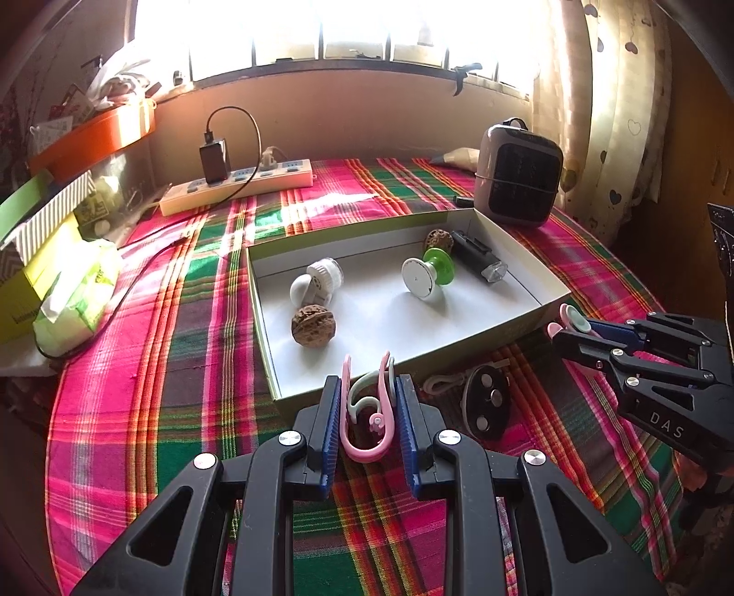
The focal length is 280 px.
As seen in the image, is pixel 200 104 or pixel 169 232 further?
pixel 200 104

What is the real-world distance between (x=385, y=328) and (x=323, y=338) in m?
0.05

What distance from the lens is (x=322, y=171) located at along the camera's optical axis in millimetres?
445

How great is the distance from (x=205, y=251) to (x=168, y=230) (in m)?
0.12

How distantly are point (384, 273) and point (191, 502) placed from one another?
0.22m

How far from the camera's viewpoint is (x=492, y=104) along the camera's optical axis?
495 millimetres

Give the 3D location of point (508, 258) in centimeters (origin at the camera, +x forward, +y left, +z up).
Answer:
(25.7, -14.3, 5.3)

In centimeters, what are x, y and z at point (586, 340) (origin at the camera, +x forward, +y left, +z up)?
(12.7, -12.7, -1.7)

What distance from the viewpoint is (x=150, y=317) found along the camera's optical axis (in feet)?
0.67

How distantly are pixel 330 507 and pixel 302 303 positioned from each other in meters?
0.14

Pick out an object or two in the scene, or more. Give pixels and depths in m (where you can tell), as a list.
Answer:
- open box (523, 317): 0.175 m
- white cord (443, 381)
- charger (215, 161): 0.338 m
- tissue pack (74, 294)
- black round disc (489, 406): 0.149 m
- pink clip (367, 413): 0.117 m

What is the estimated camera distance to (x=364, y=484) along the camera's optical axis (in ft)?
0.43

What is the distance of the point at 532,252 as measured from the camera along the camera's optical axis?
0.29 m

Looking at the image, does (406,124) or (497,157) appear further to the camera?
(406,124)

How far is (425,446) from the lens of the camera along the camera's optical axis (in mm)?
74

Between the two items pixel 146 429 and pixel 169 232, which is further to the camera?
pixel 169 232

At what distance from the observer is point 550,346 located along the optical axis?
199 mm

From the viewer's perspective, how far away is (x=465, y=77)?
0.44 metres
